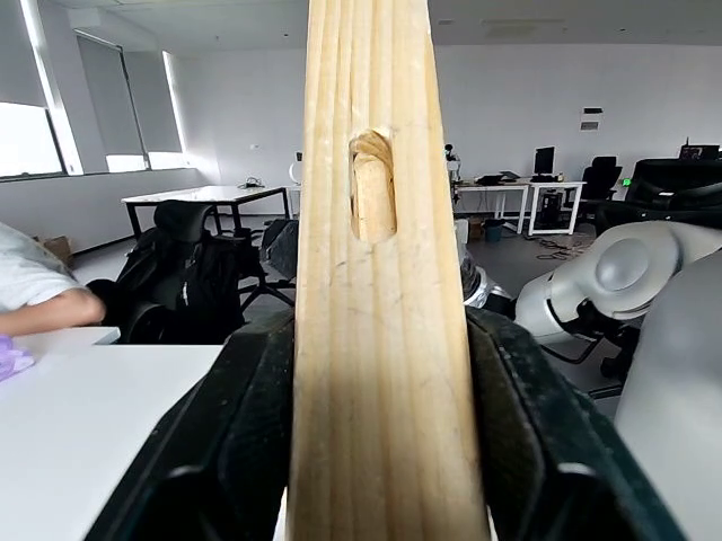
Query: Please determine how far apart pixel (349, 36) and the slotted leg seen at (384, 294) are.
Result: about 78mm
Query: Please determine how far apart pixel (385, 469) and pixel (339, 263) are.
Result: about 43mm
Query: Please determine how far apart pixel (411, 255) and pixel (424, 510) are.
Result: about 50mm
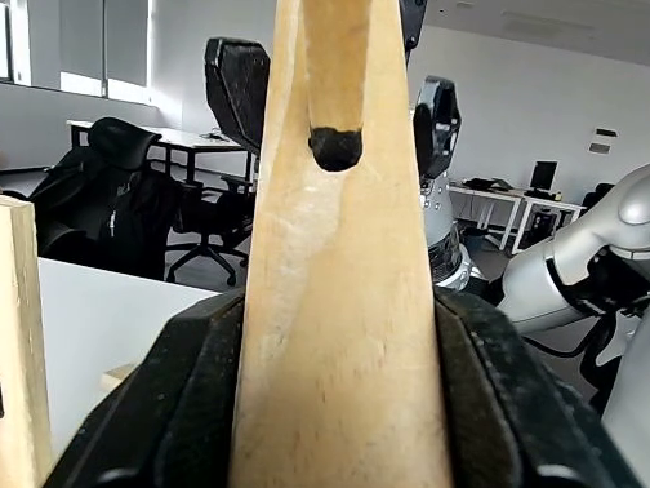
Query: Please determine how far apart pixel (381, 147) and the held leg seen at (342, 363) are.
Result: about 47mm
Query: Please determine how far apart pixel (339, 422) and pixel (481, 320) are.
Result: about 30mm
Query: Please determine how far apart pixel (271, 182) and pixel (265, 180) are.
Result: about 2mm
